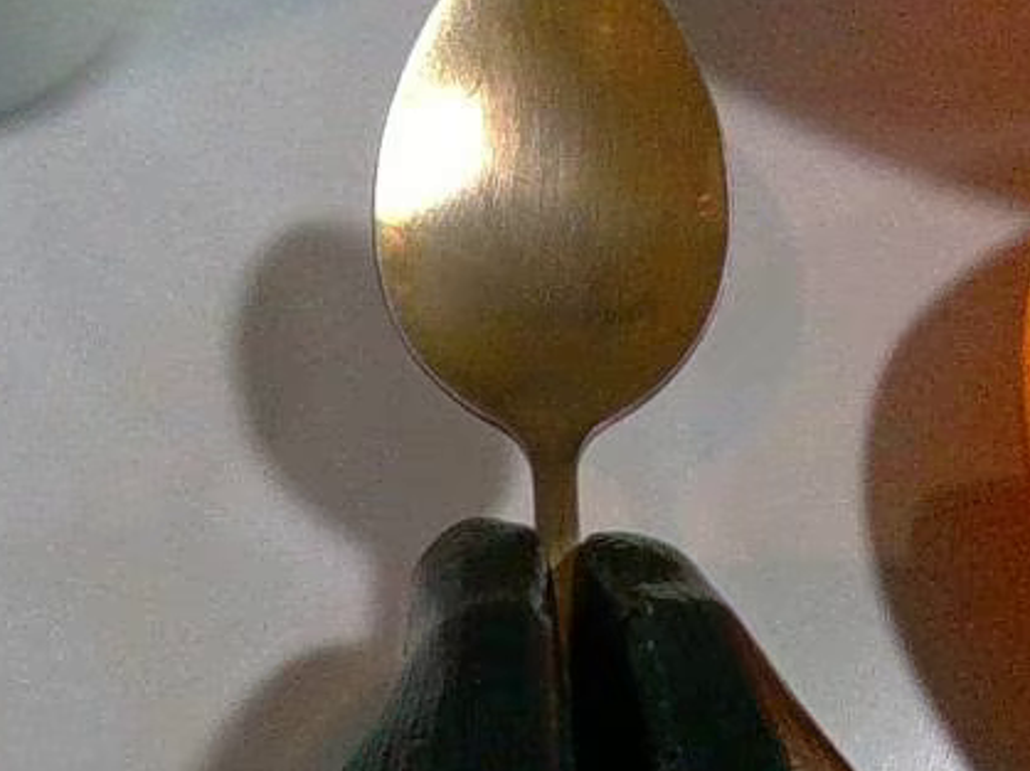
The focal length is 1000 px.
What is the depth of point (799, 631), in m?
0.12
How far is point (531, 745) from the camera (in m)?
0.07
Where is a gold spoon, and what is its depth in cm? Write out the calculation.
Position in the image: (550, 173)
Edges: (376, 191), (695, 334)
Size in the image = √((695 - 376)² + (334 - 191)²) = 350 px
Actual size ≈ 4.1 cm
Depth = focal length × actual size / size in the image = 1000 × 4.1 / 350 = 11.7 cm
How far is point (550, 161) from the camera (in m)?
0.11
